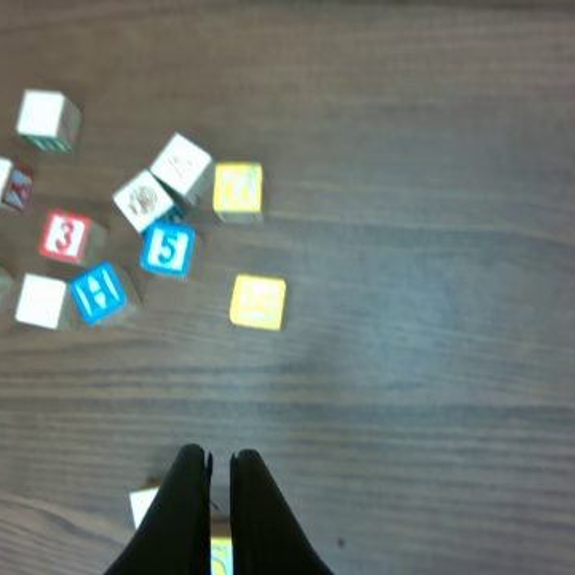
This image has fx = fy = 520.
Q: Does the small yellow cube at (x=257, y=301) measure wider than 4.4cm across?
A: No
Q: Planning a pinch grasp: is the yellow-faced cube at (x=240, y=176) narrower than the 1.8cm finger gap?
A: No
